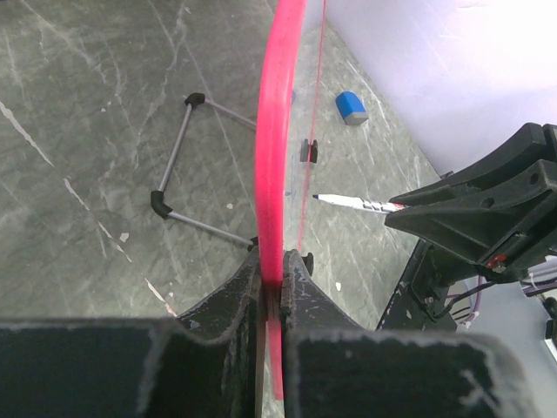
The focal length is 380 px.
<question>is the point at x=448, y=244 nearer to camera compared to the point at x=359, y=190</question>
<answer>yes</answer>
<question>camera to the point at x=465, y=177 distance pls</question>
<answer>28 centimetres</answer>
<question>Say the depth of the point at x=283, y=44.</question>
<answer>9 centimetres</answer>
